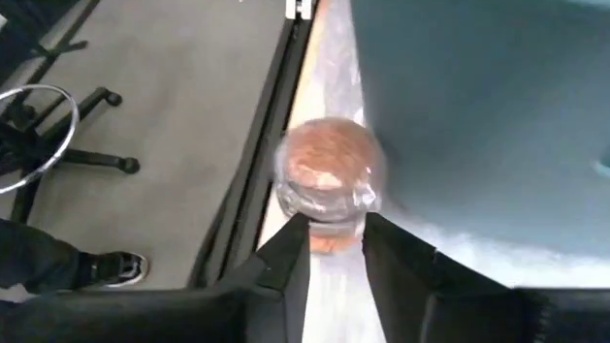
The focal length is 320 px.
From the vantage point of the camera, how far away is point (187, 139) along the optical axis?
3.970 ft

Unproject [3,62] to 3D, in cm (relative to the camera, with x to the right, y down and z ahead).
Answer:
(-136.0, -49.2, 142.9)

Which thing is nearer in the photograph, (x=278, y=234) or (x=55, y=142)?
(x=278, y=234)

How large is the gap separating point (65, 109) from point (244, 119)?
72.8 cm

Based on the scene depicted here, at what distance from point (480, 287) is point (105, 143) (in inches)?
56.74

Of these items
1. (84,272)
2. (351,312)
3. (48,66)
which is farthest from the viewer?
(48,66)

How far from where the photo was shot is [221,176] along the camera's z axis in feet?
3.653

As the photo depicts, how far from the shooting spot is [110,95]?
1.325 meters

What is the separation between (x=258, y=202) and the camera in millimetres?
173

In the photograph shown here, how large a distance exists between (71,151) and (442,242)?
1.388 meters

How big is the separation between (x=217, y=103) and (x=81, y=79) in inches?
27.21

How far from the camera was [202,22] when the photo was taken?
155.3cm

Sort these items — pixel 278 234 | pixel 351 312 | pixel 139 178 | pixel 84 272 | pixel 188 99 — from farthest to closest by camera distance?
pixel 188 99 → pixel 139 178 → pixel 84 272 → pixel 351 312 → pixel 278 234

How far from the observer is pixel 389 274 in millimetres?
80

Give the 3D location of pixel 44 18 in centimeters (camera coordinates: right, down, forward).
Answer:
(-127.1, -74.4, 153.9)

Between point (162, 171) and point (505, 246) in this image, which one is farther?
point (162, 171)

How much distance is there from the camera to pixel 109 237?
104.3cm

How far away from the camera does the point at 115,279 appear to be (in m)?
0.922

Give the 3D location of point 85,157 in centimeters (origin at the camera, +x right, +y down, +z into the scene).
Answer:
(-80.2, -5.2, 115.5)

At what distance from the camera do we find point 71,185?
3.802 feet

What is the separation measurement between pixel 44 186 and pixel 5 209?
0.423ft

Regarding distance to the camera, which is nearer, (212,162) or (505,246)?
(505,246)

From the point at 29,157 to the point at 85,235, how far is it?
360 mm
